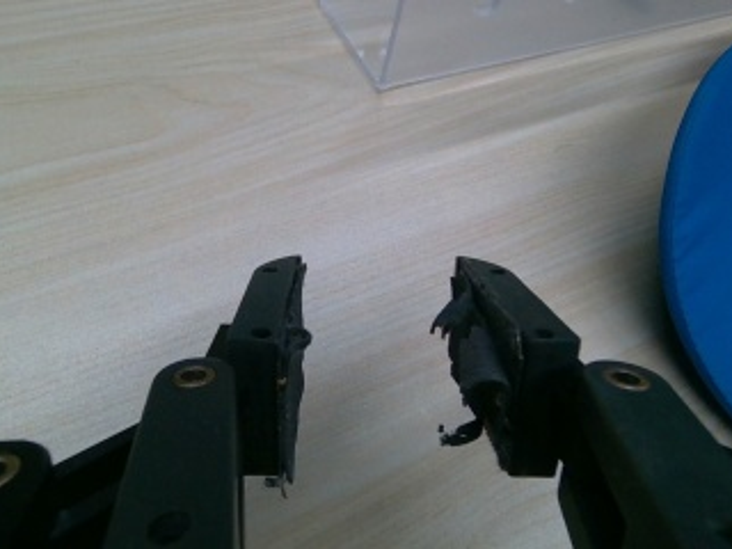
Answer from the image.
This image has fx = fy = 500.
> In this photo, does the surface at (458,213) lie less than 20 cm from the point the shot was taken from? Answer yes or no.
yes
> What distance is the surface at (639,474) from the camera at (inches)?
2.2 in
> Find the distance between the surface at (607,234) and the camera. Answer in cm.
17.8 cm
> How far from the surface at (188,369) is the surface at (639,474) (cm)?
5.7 cm
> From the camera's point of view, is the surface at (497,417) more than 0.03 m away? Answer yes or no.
yes
